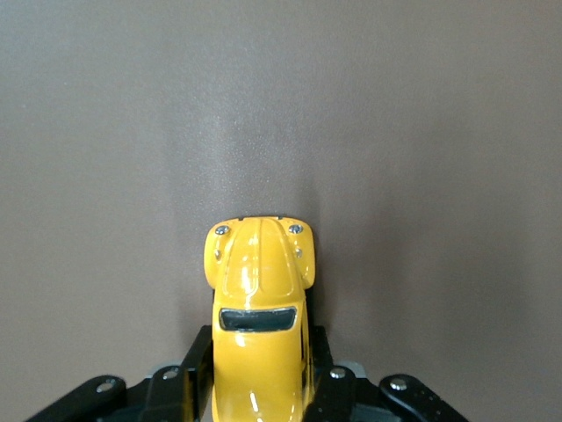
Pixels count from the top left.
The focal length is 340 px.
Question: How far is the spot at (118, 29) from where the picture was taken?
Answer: From where the picture was taken, the spot at (118, 29) is about 0.156 meters away.

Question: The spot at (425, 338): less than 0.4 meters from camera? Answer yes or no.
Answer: Yes

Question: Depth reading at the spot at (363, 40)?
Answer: The camera sees the spot at (363, 40) at a depth of 0.148 meters.

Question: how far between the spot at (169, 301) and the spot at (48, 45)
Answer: The estimated distance from the spot at (48, 45) to the spot at (169, 301) is 0.134 meters.

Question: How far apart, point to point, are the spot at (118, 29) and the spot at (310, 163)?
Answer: As the crow flies, the spot at (118, 29) to the spot at (310, 163) is 0.109 meters.

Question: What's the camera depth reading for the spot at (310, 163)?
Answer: Along the camera's viewing axis, the spot at (310, 163) is 0.153 meters out.

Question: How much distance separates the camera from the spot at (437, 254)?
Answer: From the look of it, the spot at (437, 254) is 0.150 meters from the camera.

